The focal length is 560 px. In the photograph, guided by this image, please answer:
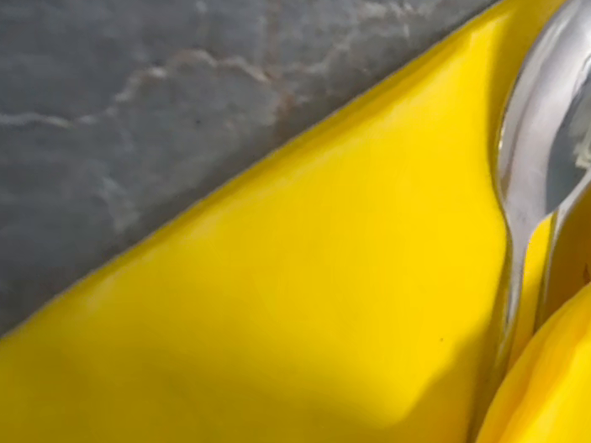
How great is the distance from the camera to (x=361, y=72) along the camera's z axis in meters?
0.09

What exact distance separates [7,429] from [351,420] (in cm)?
4.7

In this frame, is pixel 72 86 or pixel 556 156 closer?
pixel 72 86

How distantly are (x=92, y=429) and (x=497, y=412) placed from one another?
2.76 inches

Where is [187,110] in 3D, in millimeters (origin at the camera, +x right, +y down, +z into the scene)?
(-12, -13, 78)

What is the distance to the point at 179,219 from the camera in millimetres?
78

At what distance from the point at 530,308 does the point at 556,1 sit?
60 mm

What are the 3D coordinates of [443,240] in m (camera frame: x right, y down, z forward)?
(0.027, 0.003, 0.099)

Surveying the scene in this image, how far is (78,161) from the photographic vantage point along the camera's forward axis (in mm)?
73

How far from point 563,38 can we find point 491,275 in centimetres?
4.4

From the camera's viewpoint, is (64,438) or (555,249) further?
(555,249)

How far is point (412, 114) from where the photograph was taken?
0.302 ft

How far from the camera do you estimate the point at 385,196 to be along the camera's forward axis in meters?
0.09

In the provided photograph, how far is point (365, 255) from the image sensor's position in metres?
0.09

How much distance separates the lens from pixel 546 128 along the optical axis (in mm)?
96

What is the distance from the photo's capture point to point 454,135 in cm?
9.7

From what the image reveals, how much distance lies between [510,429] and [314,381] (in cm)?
4.1

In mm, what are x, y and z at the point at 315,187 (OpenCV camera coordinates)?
(4, -4, 85)

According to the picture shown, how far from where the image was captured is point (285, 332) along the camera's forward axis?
8.5 cm

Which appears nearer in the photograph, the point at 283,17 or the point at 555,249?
the point at 283,17

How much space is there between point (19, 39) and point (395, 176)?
0.163 feet
